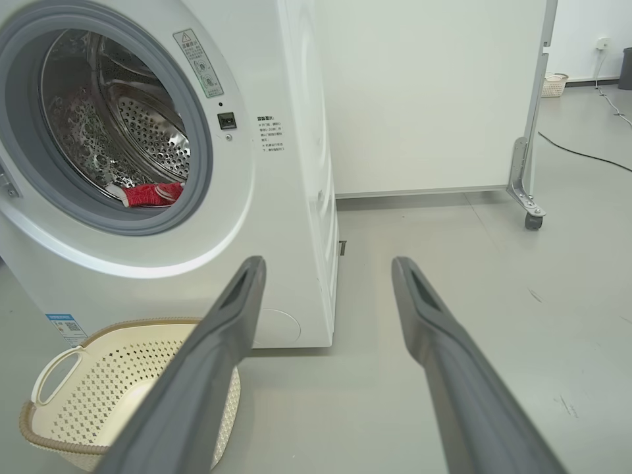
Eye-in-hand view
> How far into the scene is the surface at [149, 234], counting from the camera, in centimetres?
approx. 51.9 centimetres
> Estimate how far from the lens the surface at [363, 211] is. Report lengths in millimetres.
approx. 1153 millimetres
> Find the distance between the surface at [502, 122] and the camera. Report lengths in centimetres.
approx. 92.7 centimetres
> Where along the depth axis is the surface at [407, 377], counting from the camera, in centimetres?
approx. 57.0 centimetres
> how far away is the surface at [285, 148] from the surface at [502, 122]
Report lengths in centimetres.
approx. 78.3 centimetres
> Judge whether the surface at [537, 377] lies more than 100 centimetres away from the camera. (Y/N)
N
